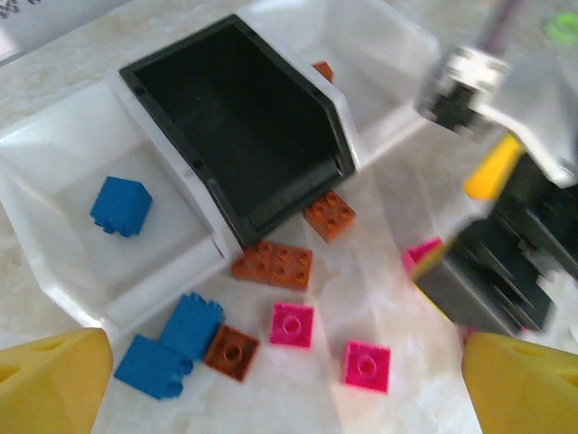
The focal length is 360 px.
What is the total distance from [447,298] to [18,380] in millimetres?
187

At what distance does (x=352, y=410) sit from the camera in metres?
0.26

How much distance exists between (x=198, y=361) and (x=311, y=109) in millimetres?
216

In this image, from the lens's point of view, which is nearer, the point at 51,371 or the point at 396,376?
the point at 51,371

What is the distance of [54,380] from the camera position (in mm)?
73

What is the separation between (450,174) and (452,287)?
0.20m

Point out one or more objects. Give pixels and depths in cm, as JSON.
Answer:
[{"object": "containers", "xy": [336, 136], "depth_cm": 29.2}, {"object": "blue lego", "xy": [120, 206], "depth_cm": 29.4}]

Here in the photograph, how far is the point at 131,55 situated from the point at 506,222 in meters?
0.43

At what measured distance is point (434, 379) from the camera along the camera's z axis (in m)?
0.27

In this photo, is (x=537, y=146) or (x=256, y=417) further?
(x=256, y=417)

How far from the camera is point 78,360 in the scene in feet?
0.27

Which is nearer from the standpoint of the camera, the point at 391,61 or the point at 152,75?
the point at 152,75

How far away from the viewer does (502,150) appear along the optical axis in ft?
0.78

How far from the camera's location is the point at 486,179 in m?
0.26

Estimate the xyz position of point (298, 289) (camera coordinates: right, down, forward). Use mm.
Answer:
(13, 57, 293)

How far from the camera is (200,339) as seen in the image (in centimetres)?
25.3

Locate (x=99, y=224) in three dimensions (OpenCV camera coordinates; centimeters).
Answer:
(-15.4, 0.4, 29.7)

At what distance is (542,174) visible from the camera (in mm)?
161
